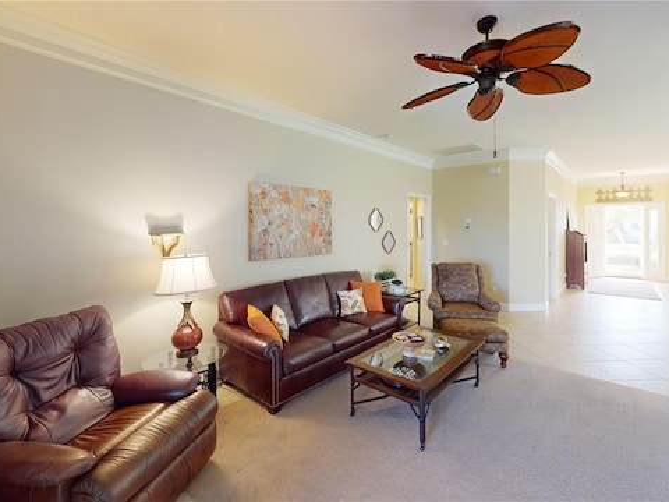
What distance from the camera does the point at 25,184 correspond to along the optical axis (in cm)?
233

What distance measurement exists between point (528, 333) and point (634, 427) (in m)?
2.20

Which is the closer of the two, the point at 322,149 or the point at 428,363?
the point at 428,363

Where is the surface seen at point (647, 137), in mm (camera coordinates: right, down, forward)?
(4506, -1629, 4676)

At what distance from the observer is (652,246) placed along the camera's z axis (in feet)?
27.6

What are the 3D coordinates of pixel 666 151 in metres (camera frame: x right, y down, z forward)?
(5.69, -1.70, 5.55)

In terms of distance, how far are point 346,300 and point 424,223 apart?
323 cm

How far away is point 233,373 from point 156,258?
3.90ft

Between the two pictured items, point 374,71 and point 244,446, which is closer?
point 244,446

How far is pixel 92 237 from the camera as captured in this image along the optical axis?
260 centimetres

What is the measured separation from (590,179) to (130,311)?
10453 mm

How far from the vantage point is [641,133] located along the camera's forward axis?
447cm

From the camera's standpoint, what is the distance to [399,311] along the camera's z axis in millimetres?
4000

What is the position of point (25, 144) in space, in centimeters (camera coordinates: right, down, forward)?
(-202, -70, 232)

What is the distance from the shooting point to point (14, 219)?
230 centimetres

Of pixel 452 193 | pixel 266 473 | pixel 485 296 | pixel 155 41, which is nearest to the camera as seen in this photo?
pixel 266 473

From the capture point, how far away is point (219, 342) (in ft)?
10.1

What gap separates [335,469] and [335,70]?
2.92 metres

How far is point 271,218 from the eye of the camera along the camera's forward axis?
3.74 meters

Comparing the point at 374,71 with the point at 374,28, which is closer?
the point at 374,28

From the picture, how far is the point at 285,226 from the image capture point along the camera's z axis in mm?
3892

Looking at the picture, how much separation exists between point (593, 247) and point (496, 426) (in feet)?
29.4

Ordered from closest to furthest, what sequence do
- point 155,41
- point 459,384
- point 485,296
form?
point 155,41, point 459,384, point 485,296
